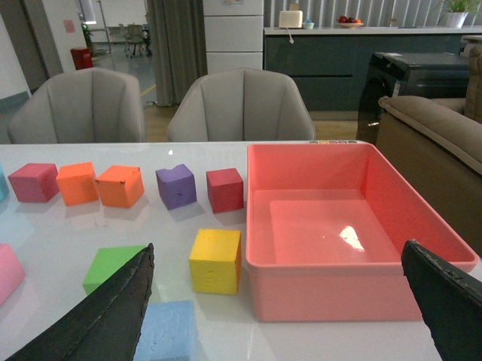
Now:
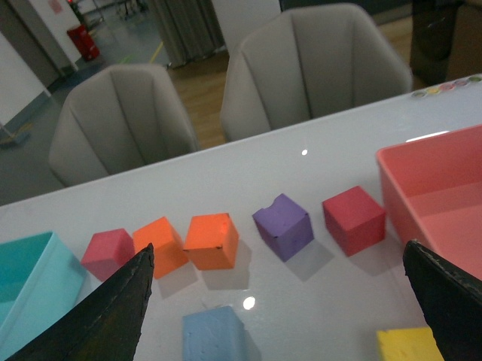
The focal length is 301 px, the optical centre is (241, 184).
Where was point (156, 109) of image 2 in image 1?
[120, 108]
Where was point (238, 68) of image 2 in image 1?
[193, 95]
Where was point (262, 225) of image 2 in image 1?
[159, 177]
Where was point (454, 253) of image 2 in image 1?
[282, 220]
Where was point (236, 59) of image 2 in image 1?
[195, 89]
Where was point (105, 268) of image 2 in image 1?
[28, 187]
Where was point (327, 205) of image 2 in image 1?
[208, 174]
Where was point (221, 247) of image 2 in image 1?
[124, 183]
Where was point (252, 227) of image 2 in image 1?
[157, 189]
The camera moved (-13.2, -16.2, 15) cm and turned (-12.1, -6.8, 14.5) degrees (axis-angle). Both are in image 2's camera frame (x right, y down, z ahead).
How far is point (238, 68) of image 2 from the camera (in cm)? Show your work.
Same point in image 1: (193, 95)
Lens distortion: small
Without the rotation = (193, 95) rotated by (12.1, 6.8, -14.5) degrees = (196, 35)
Disparity in x = 196 - 238 = -42 px
Pixels from centre = 196 - 241 = -45 px
Depth = (focal length * move right - pixels from centre * move ahead) / disparity = (301 * (-13.2) - (-45) * 15) / (-42) = (-3973.2 - (-675)) / (-42) = -3298.2 / (-42) = 78.5 cm
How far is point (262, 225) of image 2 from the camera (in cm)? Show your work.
Same point in image 1: (159, 177)
Lens distortion: small
Without the rotation = (159, 177) rotated by (12.1, 6.8, -14.5) degrees = (188, 130)
Disparity in y = 130 - 225 = -95 px
Pixels from centre = 130 - 184 = -54 px
Depth = (focal length * move down - pixels from centre * move ahead) / disparity = (301 * (-16.2) - (-54) * 15) / (-95) = (-4876.2 - (-810)) / (-95) = -4066.2 / (-95) = 42.8 cm
